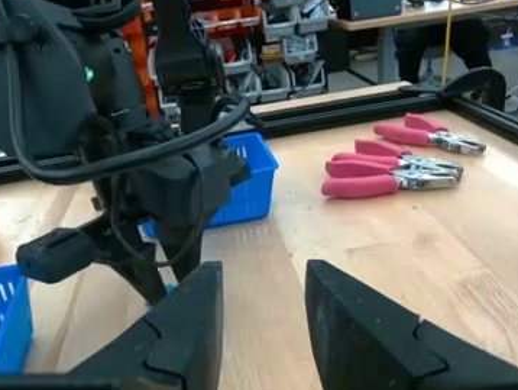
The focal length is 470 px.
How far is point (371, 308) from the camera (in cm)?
7.9
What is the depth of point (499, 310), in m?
0.311
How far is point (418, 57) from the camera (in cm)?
247.6
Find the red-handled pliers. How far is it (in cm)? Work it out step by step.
Location: (423, 132)
Edge pixels: (379, 124), (477, 140)
Span in the image = sqrt((477 - 379)^2 + (140 - 124)^2) = 99 px
Actual span: about 12.0 cm
Distance from the camera = focal length * actual span / span in the image = 470 * 12.0 / 99 = 57.0 cm
